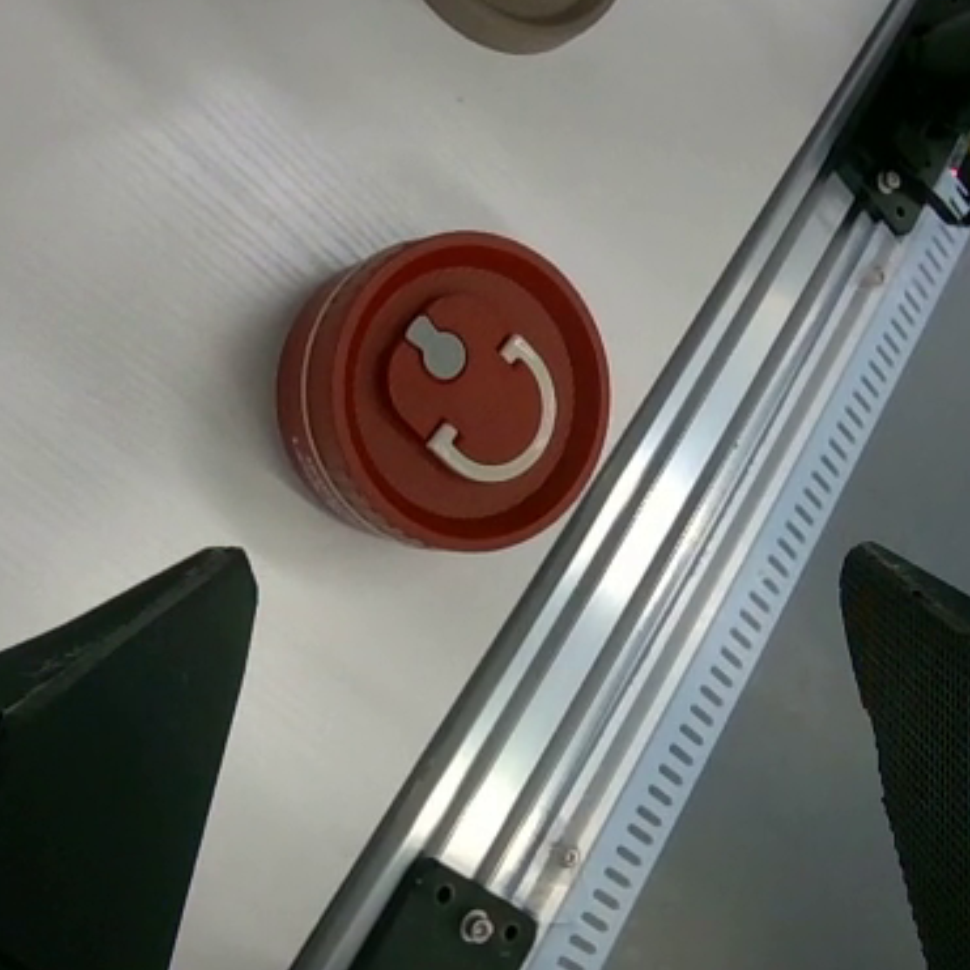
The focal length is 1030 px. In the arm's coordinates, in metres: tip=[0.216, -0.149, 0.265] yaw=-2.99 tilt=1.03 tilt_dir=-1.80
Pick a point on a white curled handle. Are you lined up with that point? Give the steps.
White curled handle: at (445, 440)
Going straight down, the gripper lands at: (168, 523)
Error right in the image ≈ 0.081 m
Error up in the image ≈ 0.030 m
Image right, in the arm's axes = (cos(yaw), sin(yaw)) = (cos(-2.99), sin(-2.99)) = (-0.989, -0.151)
Image up, in the arm's axes = (-sin(yaw), cos(yaw)) = (0.151, -0.989)
Move = error right · image right + error up · image up = 0.081 · (-0.989, -0.151) + 0.030 · (0.151, -0.989) = (-0.076, -0.042) m
New position = tip + move = (0.216, -0.149) + (-0.076, -0.042) = (0.140, -0.191) m
Distance to move = √((-0.076)² + (-0.042)²) = 0.087 m
Lined up (within 0.02 m)? 0.087 ≥ 0.02, so no
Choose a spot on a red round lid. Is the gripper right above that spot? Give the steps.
Red round lid: at (469, 359)
Going straight down, the gripper lands at: (168, 523)
Error right in the image ≈ 0.090 m
Error up in the image ≈ 0.059 m
Image right, in the arm's axes = (cos(yaw), sin(yaw)) = (cos(-2.99), sin(-2.99)) = (-0.989, -0.151)
Image up, in the arm's axes = (-sin(yaw), cos(yaw)) = (0.151, -0.989)
Move = error right · image right + error up · image up = 0.090 · (-0.989, -0.151) + 0.059 · (0.151, -0.989) = (-0.080, -0.072) m
New position = tip + move = (0.216, -0.149) + (-0.080, -0.072) = (0.136, -0.221) m
Distance to move = √((-0.080)² + (-0.072)²) = 0.108 m
Lined up (within 0.02 m)? 0.108 ≥ 0.02, so no
